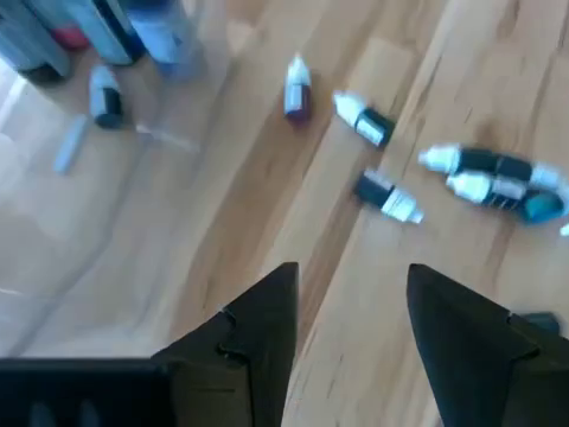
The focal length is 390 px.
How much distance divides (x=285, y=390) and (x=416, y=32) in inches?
11.94

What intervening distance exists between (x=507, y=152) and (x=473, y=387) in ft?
0.818

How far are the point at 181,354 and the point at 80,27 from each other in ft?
1.022

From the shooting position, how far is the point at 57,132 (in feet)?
0.964

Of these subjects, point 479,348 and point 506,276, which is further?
point 506,276

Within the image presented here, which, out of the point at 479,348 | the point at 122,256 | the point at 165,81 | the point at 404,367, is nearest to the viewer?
the point at 479,348

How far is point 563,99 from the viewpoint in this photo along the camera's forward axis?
27.7 cm

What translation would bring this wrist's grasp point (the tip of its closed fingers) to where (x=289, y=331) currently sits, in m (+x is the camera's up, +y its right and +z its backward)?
(-0.008, -0.020, 0.017)

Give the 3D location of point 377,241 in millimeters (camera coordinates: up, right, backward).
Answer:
(-19, 63, -253)

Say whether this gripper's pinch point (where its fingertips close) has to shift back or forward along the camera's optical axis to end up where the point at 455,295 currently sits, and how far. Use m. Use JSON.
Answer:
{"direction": "back", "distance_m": 0.028}

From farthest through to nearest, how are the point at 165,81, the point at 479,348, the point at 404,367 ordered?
the point at 165,81
the point at 404,367
the point at 479,348

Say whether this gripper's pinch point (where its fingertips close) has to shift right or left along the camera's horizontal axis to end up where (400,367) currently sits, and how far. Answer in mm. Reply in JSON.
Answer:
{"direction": "right", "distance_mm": 50}

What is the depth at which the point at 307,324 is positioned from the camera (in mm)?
240

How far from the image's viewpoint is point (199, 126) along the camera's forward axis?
0.288 metres

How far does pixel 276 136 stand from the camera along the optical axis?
281 millimetres

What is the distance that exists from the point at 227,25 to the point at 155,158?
12.4 centimetres

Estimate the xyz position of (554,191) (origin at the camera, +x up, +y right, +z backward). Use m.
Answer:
(0.015, 0.180, -0.238)

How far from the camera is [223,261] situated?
0.256 meters

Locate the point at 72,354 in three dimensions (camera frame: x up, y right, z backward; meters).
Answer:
(-0.085, -0.128, -0.245)

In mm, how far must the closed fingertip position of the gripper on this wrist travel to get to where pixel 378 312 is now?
143

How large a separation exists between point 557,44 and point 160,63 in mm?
312

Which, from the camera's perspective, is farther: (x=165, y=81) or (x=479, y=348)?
(x=165, y=81)

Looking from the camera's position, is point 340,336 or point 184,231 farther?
point 184,231

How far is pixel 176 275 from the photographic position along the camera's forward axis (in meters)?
0.255

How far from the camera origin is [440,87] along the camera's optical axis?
0.286 metres

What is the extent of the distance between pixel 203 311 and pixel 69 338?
0.082 metres

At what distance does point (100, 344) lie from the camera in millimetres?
245
